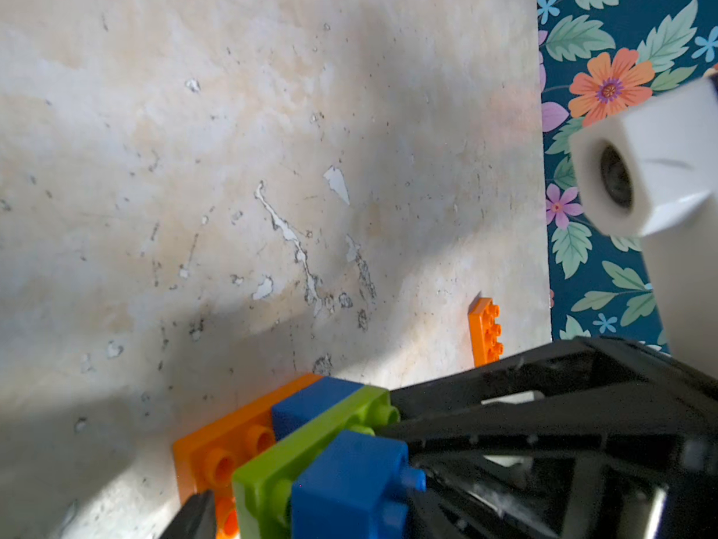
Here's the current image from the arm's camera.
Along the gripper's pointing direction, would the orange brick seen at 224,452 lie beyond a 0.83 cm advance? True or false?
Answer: True.
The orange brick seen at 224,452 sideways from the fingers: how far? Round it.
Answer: 3 cm to the left.
